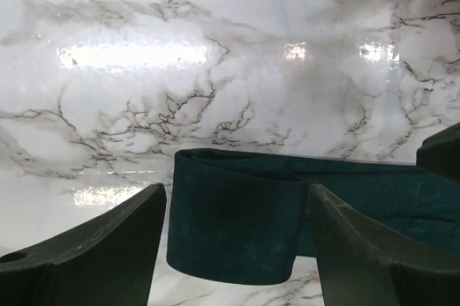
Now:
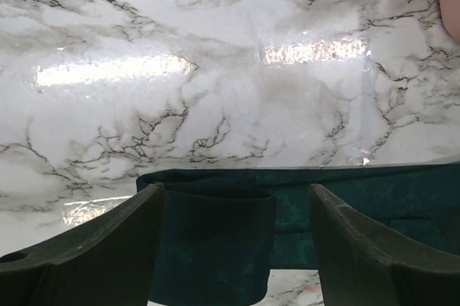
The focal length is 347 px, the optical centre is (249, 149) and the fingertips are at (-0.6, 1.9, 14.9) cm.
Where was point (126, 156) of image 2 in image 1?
[151, 132]
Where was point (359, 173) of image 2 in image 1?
[387, 168]
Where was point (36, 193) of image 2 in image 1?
[63, 160]
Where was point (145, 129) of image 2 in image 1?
[172, 107]
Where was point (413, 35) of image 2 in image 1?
[444, 37]
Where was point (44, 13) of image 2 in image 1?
out of view
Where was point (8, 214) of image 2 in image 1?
[34, 178]
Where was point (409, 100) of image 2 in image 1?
[433, 101]
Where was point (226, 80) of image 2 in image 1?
[254, 66]
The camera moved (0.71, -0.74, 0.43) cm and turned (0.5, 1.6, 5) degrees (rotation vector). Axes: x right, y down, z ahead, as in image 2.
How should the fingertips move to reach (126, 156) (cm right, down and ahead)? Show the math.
Match in image 1: (151, 132)
Lens distortion: small
Corrected for the turn = (151, 132) rotated by (-0.5, -1.6, -5) degrees = (140, 144)
Disparity in x = 140 − 126 = 14 px
Pixels from centre = 140 − 249 = -109 px
Depth = (focal length × move right − pixels from centre × move ahead) / disparity = (347 × 0.71 − (-109) × 0.43) / 14 = (246.37 − (-46.87)) / 14 = 293.24 / 14 = 20.9 cm
Right of the camera = (x − centre x) × depth / focal length = (126 − 249) × 20.9 / 347 = -7.4 cm
Down from the camera = (y − centre y) × depth / focal length = (156 − 149) × 20.9 / 347 = 0.4 cm
From the fingertips = (right, down, depth) − fingertips = (-7.4, 0.4, 20.9) − (-0.6, 1.9, 14.9) = (-6.8, -1.5, 6.0) cm
Between the fingers? no
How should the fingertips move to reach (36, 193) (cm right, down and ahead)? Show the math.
Match in image 1: (63, 160)
Lens distortion: small
Corrected for the turn = (63, 160) rotated by (-0.5, -1.6, -5) degrees = (52, 180)
Disparity in x = 52 − 36 = 16 px
Pixels from centre = 52 − 249 = -197 px
Depth = (focal length × move right − pixels from centre × move ahead) / disparity = (347 × 0.71 − (-197) × 0.43) / 16 = (246.37 − (-84.71)) / 16 = 331.08 / 16 = 20.7 cm
Right of the camera ≈ -12.9 cm
Down from the camera ≈ 2.7 cm
From the fingertips = (right, down, depth) − fingertips = (-12.9, 2.7, 20.7) − (-0.6, 1.9, 14.9) = (-12.3, 0.8, 5.8) cm
Between the fingers? no
